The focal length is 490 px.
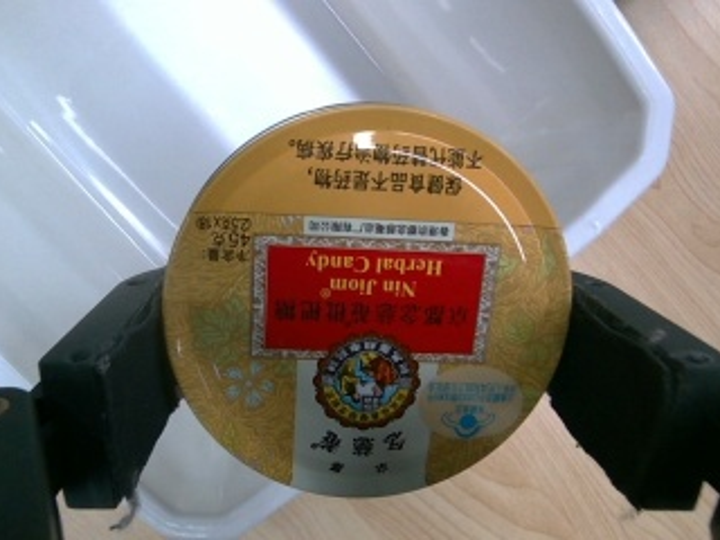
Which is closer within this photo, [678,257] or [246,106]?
[246,106]

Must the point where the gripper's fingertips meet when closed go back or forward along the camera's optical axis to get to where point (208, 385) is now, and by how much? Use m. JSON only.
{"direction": "back", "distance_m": 0.032}

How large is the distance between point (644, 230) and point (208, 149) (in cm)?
23.3

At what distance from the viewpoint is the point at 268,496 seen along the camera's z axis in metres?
0.13

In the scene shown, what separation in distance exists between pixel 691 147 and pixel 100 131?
0.30 m

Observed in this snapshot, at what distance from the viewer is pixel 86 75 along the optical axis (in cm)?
22.2

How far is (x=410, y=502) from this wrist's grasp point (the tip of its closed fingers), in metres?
0.20

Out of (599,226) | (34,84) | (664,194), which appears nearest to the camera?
(599,226)

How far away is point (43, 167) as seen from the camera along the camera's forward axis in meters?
0.22

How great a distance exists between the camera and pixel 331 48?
23.8 cm

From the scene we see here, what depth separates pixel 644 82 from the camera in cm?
13.3

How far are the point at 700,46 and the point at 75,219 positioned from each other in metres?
0.33

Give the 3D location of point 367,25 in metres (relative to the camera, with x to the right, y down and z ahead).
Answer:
(0.003, -0.118, 0.237)

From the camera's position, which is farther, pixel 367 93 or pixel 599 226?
pixel 367 93

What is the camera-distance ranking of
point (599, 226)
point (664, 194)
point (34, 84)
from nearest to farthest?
point (599, 226) < point (34, 84) < point (664, 194)

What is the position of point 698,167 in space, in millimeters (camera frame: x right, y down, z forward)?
(179, -54, 274)

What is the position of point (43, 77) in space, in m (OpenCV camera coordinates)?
(-0.151, -0.092, 0.219)

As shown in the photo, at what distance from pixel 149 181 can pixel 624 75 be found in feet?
0.65

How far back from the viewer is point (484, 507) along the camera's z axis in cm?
28.2

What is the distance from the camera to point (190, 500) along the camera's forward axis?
135 millimetres

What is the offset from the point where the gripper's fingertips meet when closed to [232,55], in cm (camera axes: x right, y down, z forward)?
(-6.1, -11.2, 11.8)

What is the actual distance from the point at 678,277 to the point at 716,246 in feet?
0.09

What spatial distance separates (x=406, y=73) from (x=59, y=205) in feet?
0.60

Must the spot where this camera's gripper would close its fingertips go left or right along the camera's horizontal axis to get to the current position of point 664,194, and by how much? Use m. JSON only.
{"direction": "right", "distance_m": 0.162}

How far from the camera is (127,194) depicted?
232 millimetres

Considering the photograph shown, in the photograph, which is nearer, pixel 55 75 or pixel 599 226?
pixel 599 226

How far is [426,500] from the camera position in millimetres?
276
